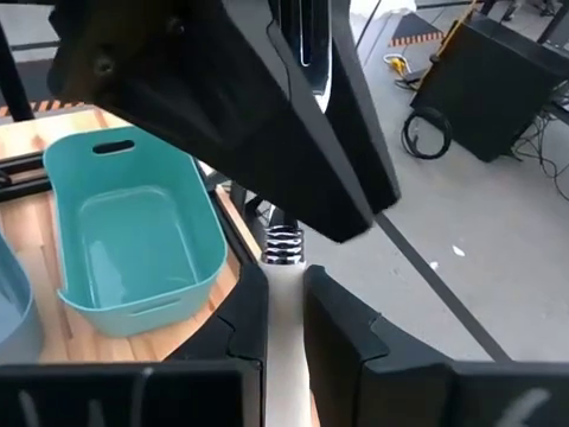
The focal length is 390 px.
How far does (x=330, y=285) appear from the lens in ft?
0.31

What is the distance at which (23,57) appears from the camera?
2082mm

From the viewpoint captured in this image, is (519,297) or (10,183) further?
(519,297)

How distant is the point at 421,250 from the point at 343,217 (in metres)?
1.81

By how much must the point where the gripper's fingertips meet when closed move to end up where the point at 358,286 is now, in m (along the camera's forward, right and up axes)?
(1.486, 0.296, -0.278)

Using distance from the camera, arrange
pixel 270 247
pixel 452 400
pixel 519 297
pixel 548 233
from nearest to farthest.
pixel 452 400, pixel 270 247, pixel 519 297, pixel 548 233

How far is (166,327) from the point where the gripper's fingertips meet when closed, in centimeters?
42.5

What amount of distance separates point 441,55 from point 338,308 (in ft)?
7.88

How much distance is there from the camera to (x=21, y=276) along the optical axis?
1.300 feet

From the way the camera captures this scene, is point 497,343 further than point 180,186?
Yes

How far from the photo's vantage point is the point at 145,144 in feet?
1.83

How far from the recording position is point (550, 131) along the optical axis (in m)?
2.60

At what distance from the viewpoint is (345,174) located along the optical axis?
0.09m

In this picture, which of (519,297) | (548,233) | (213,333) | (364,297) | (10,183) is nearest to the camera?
(213,333)

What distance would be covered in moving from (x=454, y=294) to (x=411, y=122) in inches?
44.39

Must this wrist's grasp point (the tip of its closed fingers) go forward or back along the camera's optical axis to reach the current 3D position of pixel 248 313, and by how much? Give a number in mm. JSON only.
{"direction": "back", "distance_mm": 35}

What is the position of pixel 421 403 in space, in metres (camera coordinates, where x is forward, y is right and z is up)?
(0.049, 0.017, -0.024)

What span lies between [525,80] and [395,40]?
51.18 inches

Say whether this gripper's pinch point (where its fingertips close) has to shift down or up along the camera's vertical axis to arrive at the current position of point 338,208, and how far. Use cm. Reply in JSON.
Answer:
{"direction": "up", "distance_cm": 2.0}

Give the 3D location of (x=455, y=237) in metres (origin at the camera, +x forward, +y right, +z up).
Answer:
(1.893, 0.807, -0.116)

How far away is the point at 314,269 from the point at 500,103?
2.38 meters

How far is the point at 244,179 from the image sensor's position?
96 mm

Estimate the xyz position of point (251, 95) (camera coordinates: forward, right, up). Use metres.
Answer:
(0.083, -0.007, 0.026)

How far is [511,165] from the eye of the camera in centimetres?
235.8

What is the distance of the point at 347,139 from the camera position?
0.11 meters

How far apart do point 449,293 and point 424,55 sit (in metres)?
2.05

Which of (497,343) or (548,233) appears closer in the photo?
(497,343)
